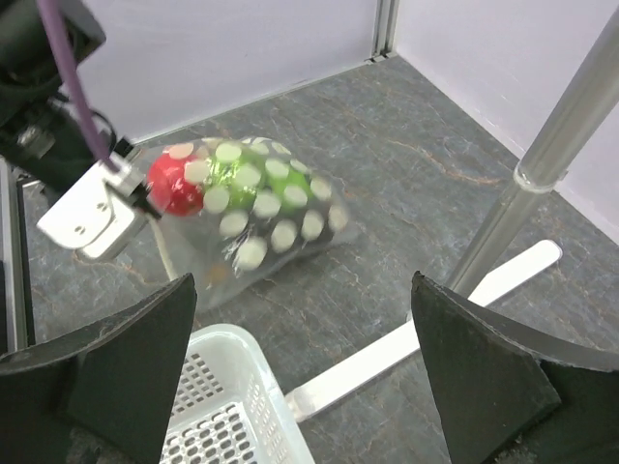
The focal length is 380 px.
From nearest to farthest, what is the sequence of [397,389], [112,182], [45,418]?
[45,418]
[112,182]
[397,389]

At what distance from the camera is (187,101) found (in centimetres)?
69.8

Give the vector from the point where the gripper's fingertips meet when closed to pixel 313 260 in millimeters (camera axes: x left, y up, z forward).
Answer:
(-10, -15, 342)

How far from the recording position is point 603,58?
160 millimetres

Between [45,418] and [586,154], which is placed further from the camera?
[586,154]

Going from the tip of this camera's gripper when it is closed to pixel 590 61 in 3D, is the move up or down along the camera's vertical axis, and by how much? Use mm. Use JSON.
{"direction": "up", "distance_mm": 97}

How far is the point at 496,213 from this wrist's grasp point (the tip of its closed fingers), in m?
0.166

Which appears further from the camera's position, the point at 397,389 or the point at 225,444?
the point at 397,389

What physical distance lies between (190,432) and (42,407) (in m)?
0.367

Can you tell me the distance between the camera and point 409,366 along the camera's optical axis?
0.412m

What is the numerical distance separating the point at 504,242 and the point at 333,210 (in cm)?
26.2

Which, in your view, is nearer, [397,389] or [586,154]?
[397,389]

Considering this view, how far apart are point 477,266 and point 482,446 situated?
22.9 centimetres

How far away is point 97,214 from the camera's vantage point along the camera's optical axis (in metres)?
0.241

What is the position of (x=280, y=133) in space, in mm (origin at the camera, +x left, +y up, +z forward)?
(46, 165, 628)

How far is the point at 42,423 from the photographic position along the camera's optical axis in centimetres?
6.3

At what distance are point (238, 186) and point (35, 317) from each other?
30.8 centimetres

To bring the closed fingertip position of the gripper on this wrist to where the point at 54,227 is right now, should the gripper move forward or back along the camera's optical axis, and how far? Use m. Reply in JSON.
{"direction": "forward", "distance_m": 0.090}

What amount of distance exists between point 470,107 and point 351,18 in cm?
28.9

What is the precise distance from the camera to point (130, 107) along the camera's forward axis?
2.158ft

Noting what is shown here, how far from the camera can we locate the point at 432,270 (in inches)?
18.73

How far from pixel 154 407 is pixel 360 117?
23.77 inches

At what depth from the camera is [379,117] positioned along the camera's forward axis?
641 mm

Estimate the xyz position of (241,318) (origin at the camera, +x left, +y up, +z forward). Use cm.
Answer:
(7.9, -10.2, 45.0)

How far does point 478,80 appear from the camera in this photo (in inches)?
23.97

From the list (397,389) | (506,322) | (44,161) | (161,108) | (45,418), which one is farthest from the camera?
(161,108)

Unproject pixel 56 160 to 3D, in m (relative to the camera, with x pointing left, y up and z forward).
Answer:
(0.185, 0.053, 0.275)
